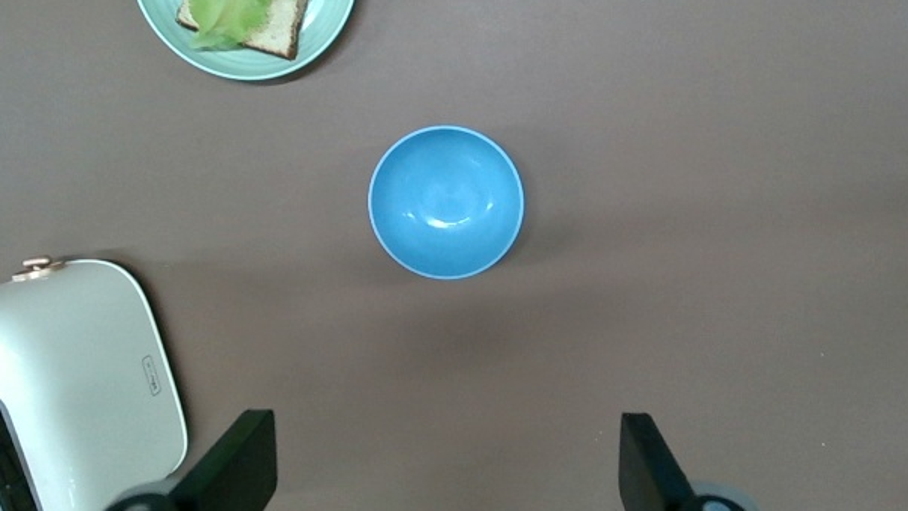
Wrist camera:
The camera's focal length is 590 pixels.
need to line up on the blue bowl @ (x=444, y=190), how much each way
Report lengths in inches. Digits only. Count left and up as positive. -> (1.2, 1.7)
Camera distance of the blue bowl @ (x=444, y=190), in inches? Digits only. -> 21.7
